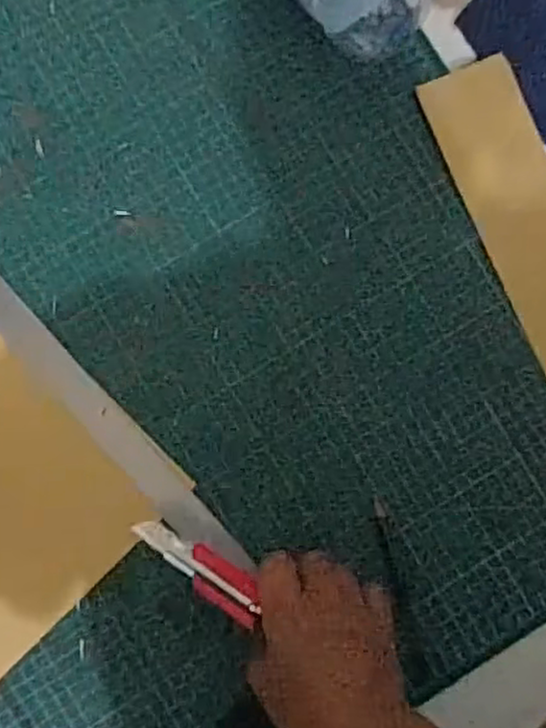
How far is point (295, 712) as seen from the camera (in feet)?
1.347

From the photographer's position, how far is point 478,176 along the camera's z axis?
514mm

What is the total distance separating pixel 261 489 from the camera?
502mm

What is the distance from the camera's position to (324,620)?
1.397ft

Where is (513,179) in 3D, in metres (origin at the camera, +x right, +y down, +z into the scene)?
(0.178, -0.135, 0.510)

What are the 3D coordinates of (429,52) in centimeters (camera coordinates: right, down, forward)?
(11.8, -23.3, 52.0)

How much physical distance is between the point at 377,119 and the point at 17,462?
360 mm

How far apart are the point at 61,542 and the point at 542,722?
1.175 ft

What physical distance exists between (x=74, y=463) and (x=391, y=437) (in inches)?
8.94

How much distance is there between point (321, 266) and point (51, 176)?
208 millimetres

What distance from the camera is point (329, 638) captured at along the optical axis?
416 millimetres

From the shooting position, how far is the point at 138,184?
516 mm

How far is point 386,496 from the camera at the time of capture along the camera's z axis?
50.3cm

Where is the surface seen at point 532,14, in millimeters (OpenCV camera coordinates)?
(193, -259, 513)

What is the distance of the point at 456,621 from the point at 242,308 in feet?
0.876

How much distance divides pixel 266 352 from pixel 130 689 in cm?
25.3

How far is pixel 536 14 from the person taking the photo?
0.512 meters

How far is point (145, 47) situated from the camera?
0.524 m
